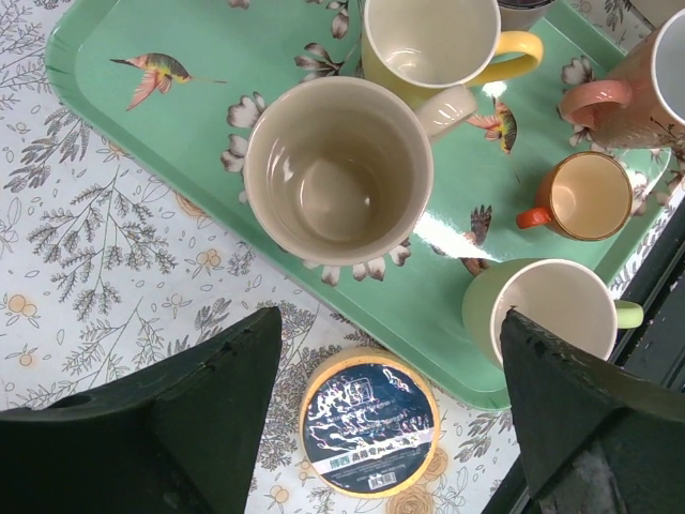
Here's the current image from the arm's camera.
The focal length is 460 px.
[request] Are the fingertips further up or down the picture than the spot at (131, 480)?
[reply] In the picture, the fingertips appear further up.
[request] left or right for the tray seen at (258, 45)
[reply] That's left.
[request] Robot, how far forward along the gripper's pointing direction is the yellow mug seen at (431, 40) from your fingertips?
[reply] I'd say 26.0 centimetres.
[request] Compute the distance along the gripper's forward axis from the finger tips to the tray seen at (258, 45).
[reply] Estimated 27.4 centimetres.
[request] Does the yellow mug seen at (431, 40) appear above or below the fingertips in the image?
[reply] The yellow mug seen at (431, 40) appears above the fingertips in the image.
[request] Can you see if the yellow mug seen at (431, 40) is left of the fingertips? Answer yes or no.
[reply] No
